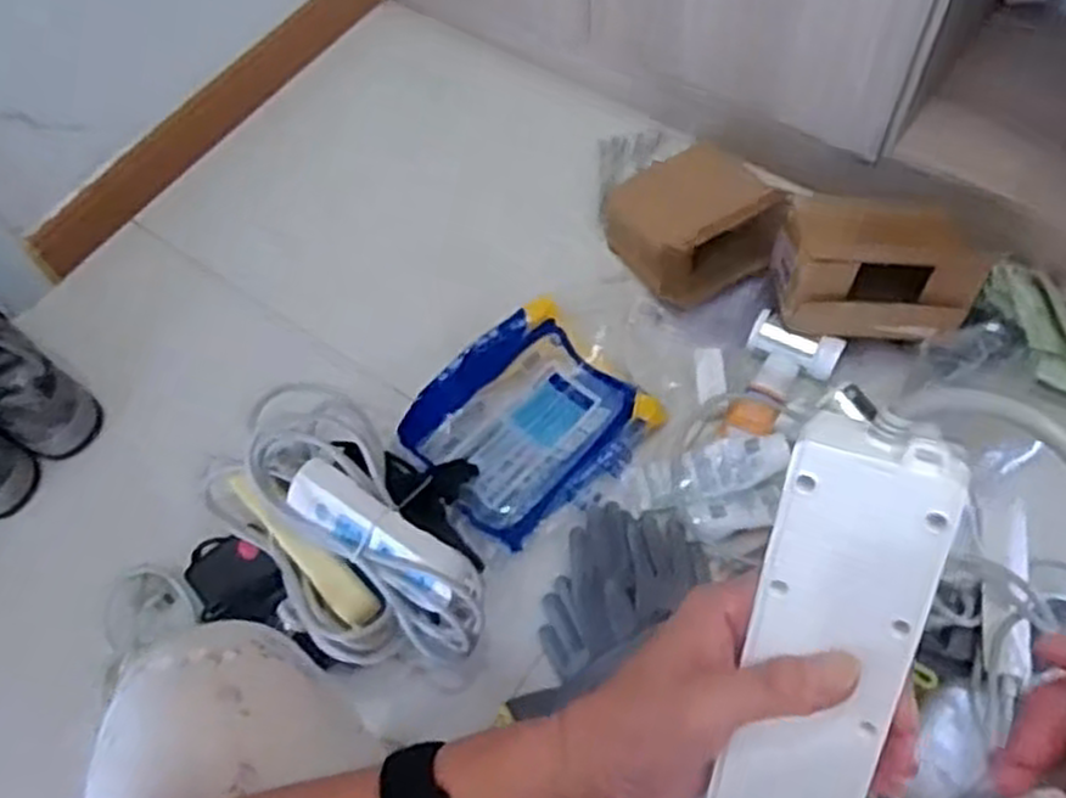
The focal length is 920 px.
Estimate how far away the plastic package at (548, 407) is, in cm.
96.8
